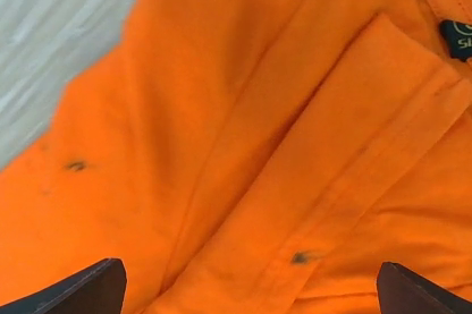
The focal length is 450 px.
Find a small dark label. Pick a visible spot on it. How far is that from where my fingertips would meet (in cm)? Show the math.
Where the fingertips would meet: pixel (247, 273), depth ≈ 14.9 cm
Small dark label: pixel (470, 41), depth ≈ 16.5 cm
Forward = object depth - fingertip depth = 16.5 - 14.9 = 1.6 cm
Right of the fingertips ≈ 8.3 cm
Down from the fingertips ≈ -8.5 cm
Straight-line distance = sqrt(forward^2 + right^2 + down^2) = sqrt(1.6^2 + 8.3^2 + (-8.5)^2) = 12.0 cm
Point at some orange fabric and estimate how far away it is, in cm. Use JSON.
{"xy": [278, 135], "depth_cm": 19.9}
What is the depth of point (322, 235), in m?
0.20
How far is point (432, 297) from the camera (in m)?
0.11
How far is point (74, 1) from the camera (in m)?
0.21
